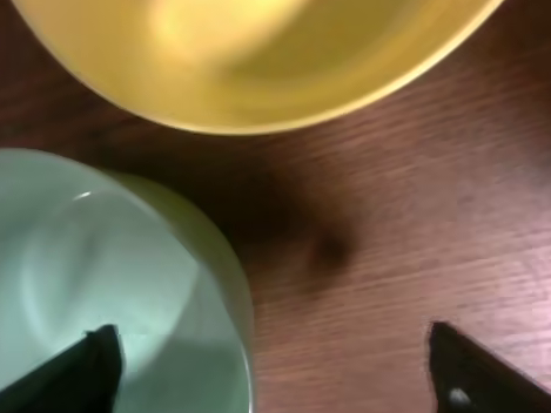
Measured from the camera, the surface at 428,107 is 11.5 cm away.
The surface at 404,320 sits deeper in the scene than the surface at 410,14, by 2.4 cm.
The distance from the camera to the green bowl at pixel 11,266 is 14.8 cm.
